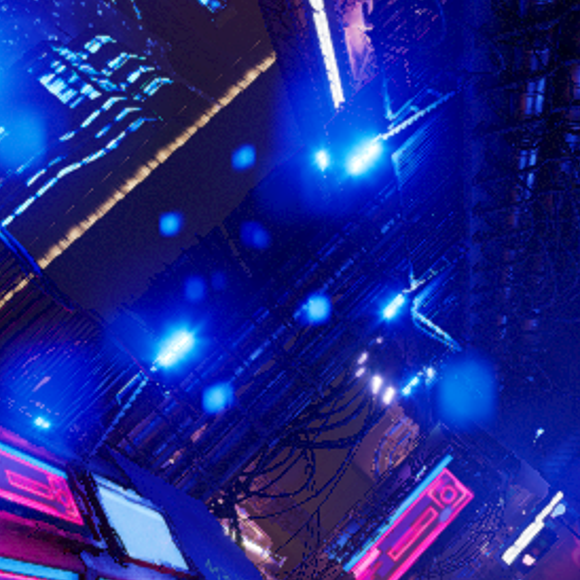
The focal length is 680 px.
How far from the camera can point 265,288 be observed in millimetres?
27143

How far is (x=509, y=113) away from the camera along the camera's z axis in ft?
57.5

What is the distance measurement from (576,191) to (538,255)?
3546mm

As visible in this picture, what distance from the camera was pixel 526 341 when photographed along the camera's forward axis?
29.4 meters

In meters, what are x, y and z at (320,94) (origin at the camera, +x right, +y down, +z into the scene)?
(2.68, -18.82, 64.25)

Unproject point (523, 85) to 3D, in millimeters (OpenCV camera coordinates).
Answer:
(5209, -4661, 15627)

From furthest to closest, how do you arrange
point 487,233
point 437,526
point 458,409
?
point 437,526, point 458,409, point 487,233

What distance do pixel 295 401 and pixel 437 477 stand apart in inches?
1224

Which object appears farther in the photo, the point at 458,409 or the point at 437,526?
the point at 437,526

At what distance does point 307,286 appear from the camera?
26.9 meters

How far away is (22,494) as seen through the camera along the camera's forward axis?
28.4 feet

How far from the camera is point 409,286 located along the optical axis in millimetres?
21273

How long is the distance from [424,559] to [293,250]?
33.1 m

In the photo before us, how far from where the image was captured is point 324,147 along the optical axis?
73200mm

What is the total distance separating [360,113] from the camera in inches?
1004

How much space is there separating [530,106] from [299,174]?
10.4 m

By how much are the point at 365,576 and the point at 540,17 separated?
4522 centimetres

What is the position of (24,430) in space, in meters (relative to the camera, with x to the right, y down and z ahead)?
(-4.67, 2.43, 11.58)

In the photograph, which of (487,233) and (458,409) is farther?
(458,409)

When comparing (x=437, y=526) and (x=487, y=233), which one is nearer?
(x=487, y=233)

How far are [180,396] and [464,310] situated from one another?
11490mm

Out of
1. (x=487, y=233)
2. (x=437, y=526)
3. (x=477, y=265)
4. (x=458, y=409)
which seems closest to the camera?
(x=487, y=233)

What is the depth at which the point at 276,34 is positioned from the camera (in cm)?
5813
